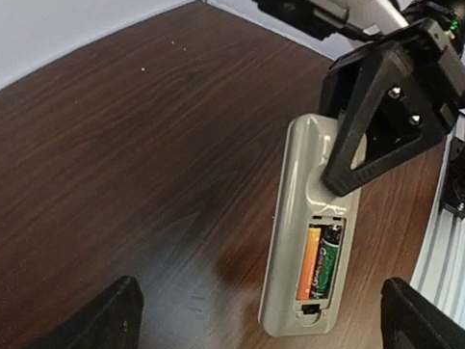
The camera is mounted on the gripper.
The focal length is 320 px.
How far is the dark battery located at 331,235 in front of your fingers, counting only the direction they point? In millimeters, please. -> 67mm
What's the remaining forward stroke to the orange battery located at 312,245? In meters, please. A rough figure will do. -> 0.06m
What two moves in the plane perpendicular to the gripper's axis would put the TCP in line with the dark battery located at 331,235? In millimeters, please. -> Right by 39mm and down by 35mm
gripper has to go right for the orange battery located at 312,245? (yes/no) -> Yes
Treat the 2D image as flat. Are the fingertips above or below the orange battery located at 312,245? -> Below
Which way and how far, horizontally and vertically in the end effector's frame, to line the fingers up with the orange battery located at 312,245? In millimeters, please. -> Right by 28mm and down by 37mm
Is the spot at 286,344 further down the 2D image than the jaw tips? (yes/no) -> Yes
